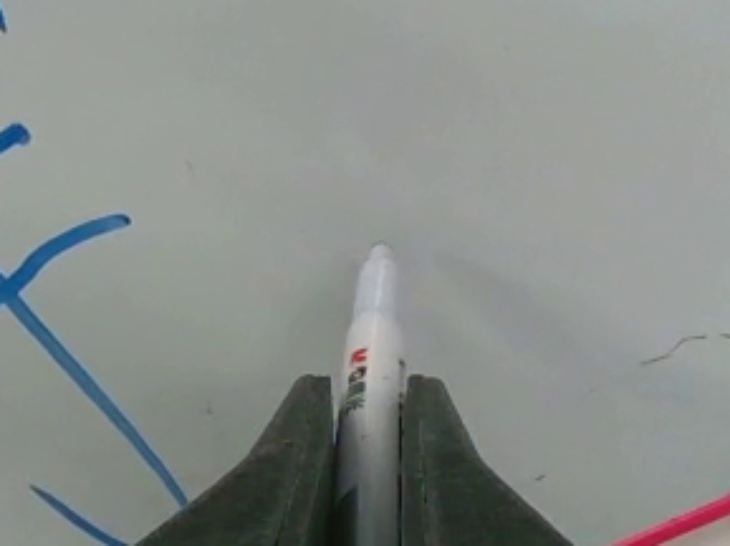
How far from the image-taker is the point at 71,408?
0.725ft

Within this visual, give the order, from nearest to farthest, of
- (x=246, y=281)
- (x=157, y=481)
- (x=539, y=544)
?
(x=539, y=544), (x=246, y=281), (x=157, y=481)

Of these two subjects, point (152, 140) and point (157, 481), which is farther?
point (157, 481)

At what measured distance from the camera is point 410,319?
0.710 ft

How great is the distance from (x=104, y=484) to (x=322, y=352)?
6.0 centimetres

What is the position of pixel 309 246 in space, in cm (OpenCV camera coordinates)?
(-1.1, -0.5, 20.7)

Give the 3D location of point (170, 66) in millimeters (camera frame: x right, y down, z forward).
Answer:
(-36, -39, 189)

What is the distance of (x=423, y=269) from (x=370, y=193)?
0.068ft

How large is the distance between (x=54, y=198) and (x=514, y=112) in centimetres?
9.3

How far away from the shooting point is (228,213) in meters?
0.203

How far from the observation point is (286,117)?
195 mm

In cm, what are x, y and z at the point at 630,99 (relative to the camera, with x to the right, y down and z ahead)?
(5.4, -3.5, 19.7)

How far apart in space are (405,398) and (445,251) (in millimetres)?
81

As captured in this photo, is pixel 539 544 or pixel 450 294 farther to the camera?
pixel 450 294

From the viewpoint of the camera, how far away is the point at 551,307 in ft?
0.713

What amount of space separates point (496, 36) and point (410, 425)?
0.319ft

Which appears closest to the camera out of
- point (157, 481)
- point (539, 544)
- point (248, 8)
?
point (539, 544)

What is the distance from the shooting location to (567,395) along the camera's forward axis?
228 mm

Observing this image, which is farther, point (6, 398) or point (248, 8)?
point (6, 398)

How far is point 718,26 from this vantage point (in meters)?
0.192

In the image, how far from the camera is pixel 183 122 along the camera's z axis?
19.4 centimetres

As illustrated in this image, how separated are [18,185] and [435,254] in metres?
0.085

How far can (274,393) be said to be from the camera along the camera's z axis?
0.223m
